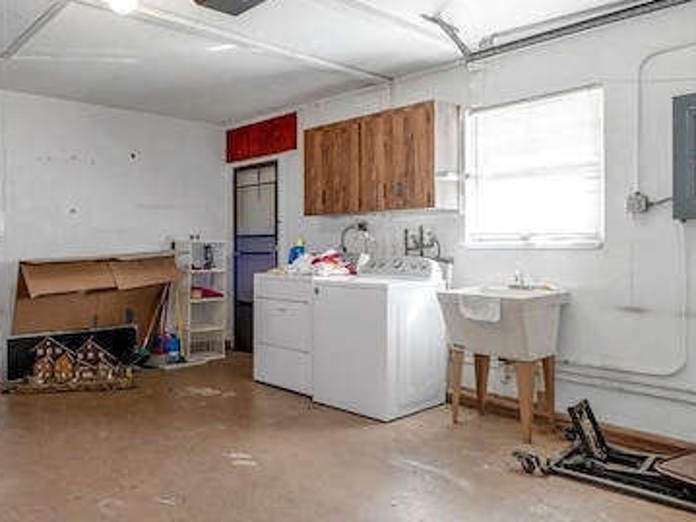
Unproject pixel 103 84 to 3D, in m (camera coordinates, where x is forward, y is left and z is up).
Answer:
(4.88, 2.18, 1.57)

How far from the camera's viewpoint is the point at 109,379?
15.6ft

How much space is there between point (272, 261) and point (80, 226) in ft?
6.59

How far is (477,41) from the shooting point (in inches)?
163

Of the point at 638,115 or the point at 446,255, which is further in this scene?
the point at 446,255

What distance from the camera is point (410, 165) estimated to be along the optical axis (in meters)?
4.48

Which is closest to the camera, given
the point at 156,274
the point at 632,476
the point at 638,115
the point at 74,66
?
the point at 632,476

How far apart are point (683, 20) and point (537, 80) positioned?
885mm

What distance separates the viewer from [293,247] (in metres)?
5.66

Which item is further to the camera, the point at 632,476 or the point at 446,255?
the point at 446,255

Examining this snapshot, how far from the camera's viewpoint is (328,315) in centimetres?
430

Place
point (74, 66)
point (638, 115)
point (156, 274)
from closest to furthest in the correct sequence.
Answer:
point (638, 115)
point (74, 66)
point (156, 274)

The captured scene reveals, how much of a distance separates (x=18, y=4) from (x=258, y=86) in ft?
7.24

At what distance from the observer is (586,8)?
3579 millimetres

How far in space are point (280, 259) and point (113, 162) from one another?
2.01 m

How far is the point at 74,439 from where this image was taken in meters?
3.43

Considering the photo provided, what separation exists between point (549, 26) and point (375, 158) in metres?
1.58

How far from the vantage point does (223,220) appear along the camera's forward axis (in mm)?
6702

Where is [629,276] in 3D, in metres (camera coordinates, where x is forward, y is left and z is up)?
(3.70, -1.72, -0.09)

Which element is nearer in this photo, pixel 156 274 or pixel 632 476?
pixel 632 476

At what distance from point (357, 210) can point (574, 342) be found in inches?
77.7

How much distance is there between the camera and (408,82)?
492 cm

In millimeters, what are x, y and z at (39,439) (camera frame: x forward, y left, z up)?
(3407, 1923, -1109)
